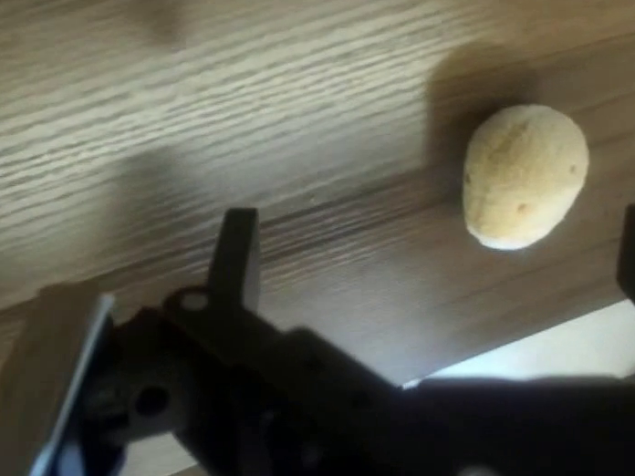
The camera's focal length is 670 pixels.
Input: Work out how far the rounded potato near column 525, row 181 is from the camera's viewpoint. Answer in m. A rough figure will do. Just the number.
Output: 0.21
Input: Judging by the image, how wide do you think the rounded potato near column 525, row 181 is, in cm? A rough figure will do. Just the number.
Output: 4
